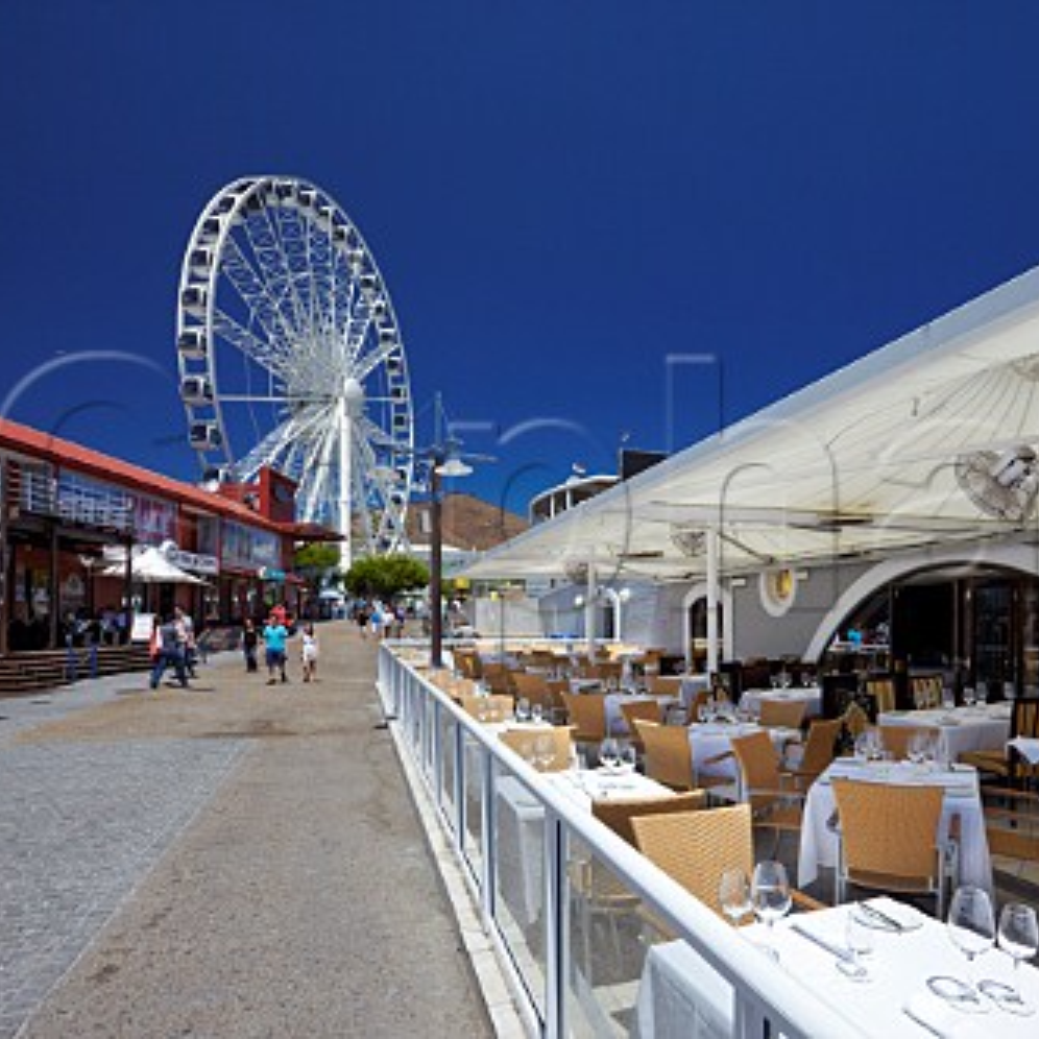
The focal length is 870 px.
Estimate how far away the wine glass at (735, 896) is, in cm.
221.6
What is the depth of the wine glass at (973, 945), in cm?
201.2
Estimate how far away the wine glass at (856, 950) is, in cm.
217.9
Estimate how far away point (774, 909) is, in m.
2.24
